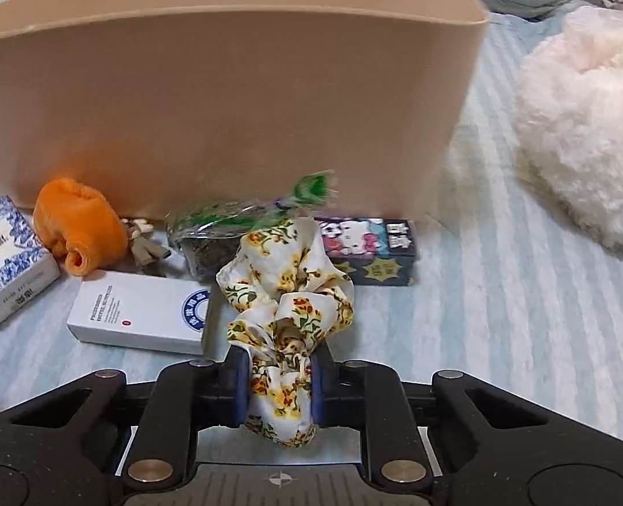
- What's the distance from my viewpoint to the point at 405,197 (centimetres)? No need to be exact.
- 20cm
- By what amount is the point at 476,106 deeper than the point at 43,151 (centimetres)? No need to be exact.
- 16cm
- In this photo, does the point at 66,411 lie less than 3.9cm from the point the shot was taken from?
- no
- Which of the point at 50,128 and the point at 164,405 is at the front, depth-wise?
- the point at 164,405
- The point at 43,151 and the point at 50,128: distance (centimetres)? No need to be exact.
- 2cm
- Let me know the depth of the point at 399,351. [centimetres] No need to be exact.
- 18cm
